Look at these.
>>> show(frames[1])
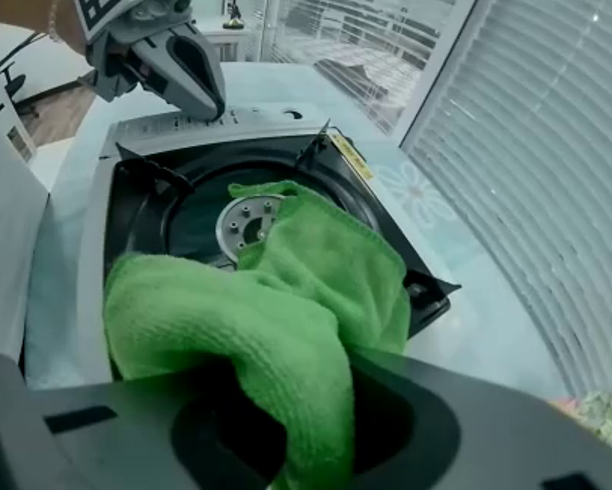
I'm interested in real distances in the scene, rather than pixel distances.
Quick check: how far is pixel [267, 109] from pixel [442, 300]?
I'd say 27.0 centimeters.

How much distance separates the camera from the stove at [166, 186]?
About 15.8 centimeters.

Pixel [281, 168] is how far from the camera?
Looks like 19.1 centimeters.

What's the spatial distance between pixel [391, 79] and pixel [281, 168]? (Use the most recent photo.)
My estimate is 41.2 centimeters.

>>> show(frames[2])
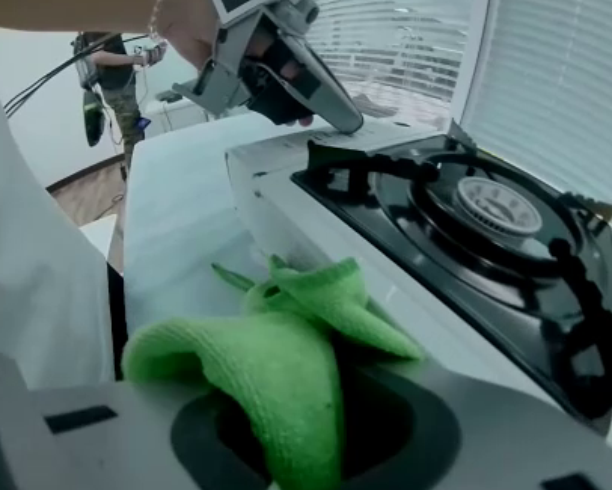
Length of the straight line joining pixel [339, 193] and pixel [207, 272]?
14.3 centimeters or so.

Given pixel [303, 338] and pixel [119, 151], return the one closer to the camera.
The nearer one is pixel [303, 338].

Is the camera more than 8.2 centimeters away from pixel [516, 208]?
yep

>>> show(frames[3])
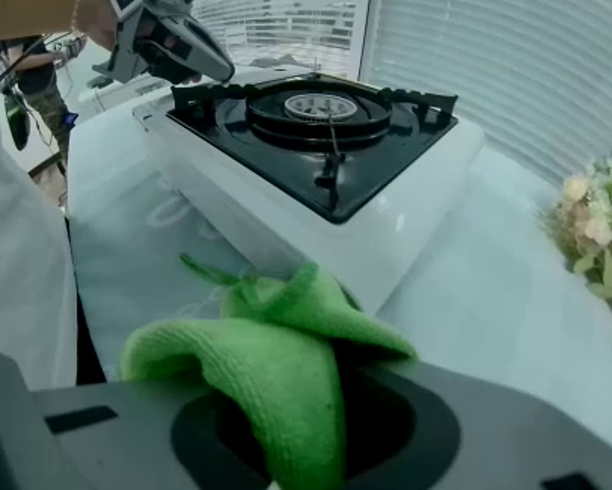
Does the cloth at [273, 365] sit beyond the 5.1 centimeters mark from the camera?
yep

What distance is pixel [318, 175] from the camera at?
Around 11.9 centimeters.

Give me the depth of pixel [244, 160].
Maybe 13.1 centimeters.

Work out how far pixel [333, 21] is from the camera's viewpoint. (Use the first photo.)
It's roughly 50.4 centimeters from the lens.

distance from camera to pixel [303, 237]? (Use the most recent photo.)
That's 9.8 centimeters.

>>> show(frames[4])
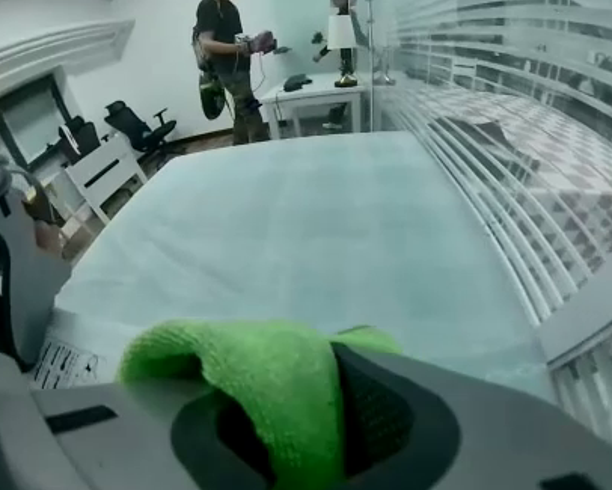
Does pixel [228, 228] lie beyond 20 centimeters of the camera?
yep

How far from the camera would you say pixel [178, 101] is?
Somewhere near 303.2 centimeters.

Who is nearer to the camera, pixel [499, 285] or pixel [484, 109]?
Pixel [499, 285] is the nearer one.

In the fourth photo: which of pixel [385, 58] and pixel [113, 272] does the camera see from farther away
pixel [385, 58]

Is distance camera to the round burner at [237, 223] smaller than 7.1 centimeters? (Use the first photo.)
nope

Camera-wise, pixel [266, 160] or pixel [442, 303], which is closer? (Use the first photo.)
Pixel [442, 303] is the nearer one.

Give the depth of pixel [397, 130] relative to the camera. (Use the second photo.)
Depth: 22.7 centimeters.

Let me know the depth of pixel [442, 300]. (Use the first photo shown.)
About 14.9 centimeters.

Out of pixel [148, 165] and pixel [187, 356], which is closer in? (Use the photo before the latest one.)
pixel [187, 356]

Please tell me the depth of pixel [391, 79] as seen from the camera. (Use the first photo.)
40.1 centimeters from the camera.

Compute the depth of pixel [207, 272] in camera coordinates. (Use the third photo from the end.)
Estimated at 20.3 centimeters.

